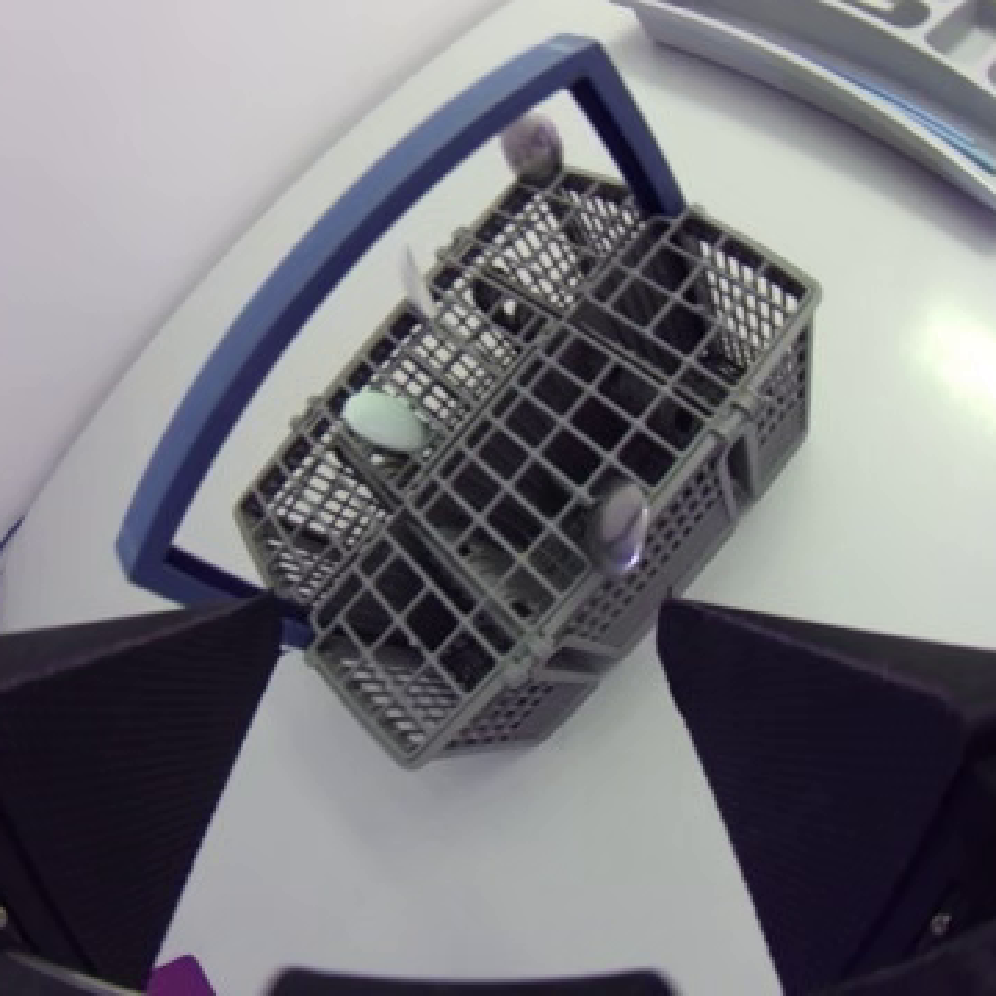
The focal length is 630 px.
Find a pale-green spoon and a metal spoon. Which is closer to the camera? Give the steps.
Pale-green spoon: at (385, 419), depth ≈ 22.1 cm
Metal spoon: at (621, 527), depth ≈ 16.7 cm
Compare the depths: 16.7 < 22.1
Closer to the camera: metal spoon
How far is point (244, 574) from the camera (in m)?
0.42
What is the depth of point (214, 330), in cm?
55.3
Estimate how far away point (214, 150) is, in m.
0.53
